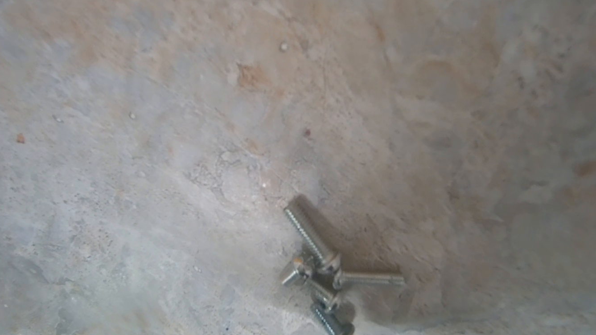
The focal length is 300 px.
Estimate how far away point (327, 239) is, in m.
0.100
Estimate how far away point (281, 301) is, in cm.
11.2
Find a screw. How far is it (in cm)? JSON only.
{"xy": [326, 258], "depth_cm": 9.8}
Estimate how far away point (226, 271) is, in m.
0.112
